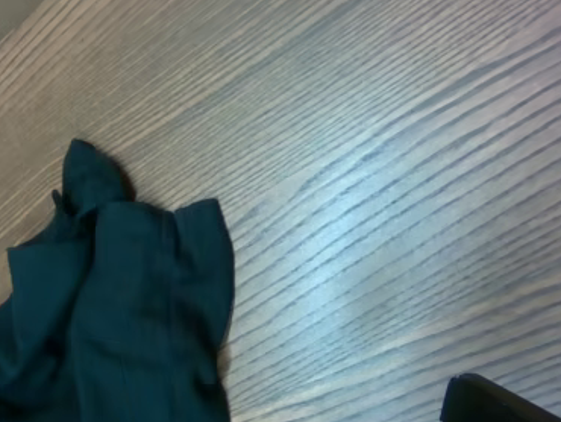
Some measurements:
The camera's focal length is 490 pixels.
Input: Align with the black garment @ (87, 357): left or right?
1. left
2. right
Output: 1.
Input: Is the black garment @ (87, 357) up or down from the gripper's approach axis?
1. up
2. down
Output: 2.
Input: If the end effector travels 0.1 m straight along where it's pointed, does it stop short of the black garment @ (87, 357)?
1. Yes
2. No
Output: 1.
